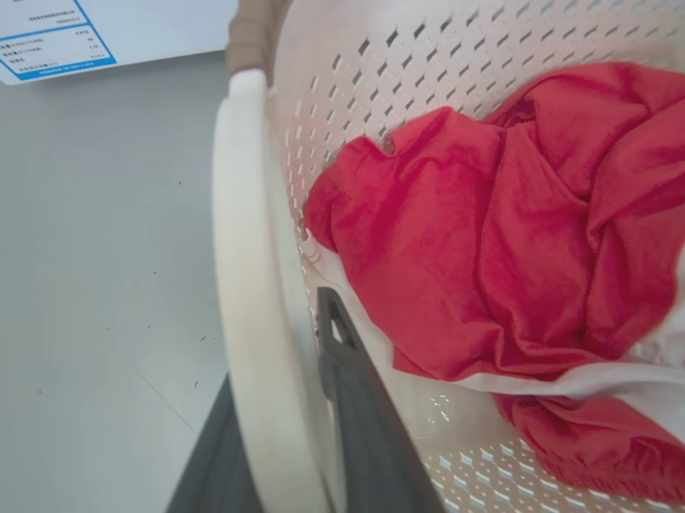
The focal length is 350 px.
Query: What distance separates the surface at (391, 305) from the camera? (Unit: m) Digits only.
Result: 0.198
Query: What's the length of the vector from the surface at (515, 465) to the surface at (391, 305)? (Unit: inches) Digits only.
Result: 4.0
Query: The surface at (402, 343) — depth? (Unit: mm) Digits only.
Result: 198
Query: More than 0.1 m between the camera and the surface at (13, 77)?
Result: Yes.
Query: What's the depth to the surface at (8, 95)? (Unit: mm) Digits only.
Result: 199
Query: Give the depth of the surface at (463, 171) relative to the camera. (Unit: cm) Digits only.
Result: 20.5
